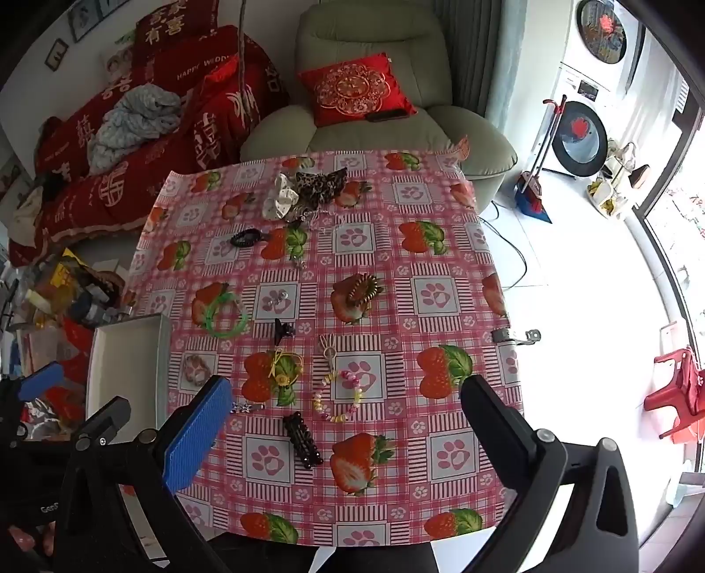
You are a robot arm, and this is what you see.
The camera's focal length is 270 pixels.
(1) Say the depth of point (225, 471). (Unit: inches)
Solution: 12.1 inches.
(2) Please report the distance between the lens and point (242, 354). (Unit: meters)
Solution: 0.390 meters.
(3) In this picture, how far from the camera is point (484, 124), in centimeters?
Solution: 77.1 centimeters.
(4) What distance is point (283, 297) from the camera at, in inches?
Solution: 16.8 inches.
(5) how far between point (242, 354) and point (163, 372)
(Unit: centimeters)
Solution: 14.5 centimeters.
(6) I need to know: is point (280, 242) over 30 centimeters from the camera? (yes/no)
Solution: Yes.
